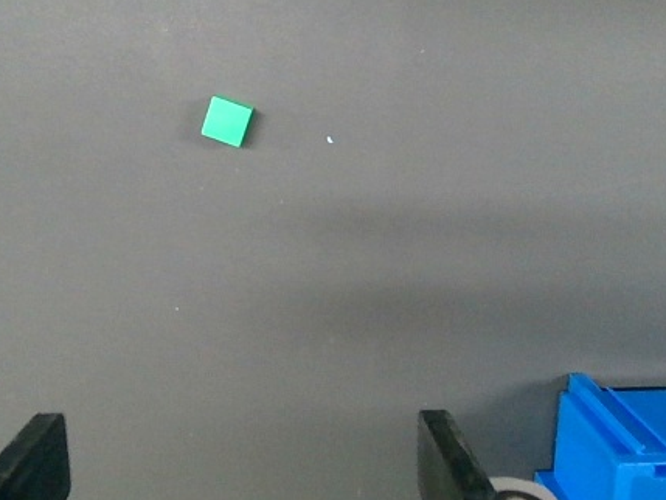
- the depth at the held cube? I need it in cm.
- no held cube in view
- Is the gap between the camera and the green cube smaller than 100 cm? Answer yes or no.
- yes
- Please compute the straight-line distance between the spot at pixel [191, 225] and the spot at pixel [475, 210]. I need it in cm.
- 27.4 cm
